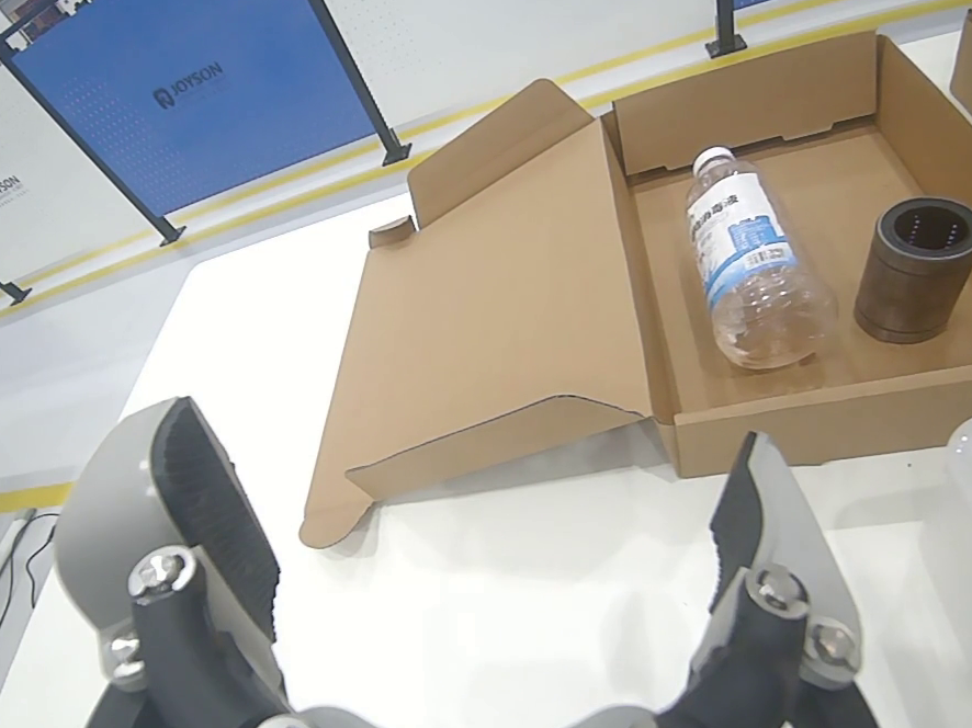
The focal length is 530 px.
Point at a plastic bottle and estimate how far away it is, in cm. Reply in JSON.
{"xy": [769, 308], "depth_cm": 29.2}
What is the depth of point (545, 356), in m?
0.337
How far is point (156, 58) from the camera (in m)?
2.259
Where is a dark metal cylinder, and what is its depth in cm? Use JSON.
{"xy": [895, 299], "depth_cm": 28.7}
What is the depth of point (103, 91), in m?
2.388
